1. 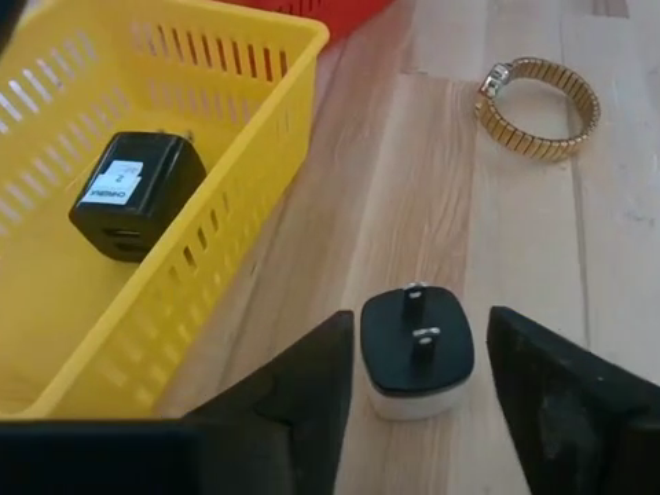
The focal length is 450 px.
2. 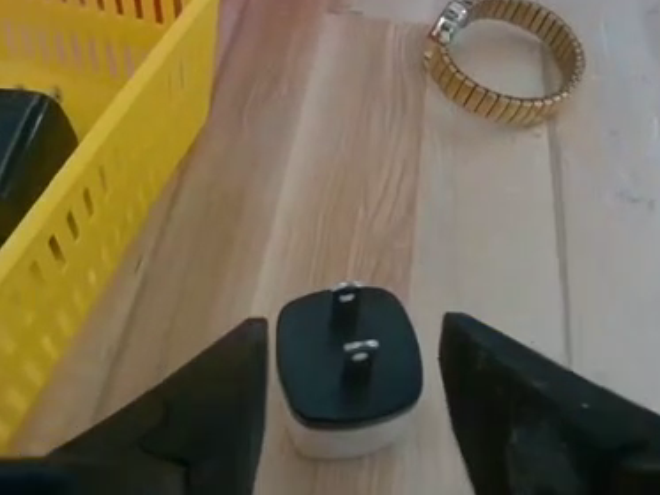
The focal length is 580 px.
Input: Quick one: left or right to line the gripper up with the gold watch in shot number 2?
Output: right
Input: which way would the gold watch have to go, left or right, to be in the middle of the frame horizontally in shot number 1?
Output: left
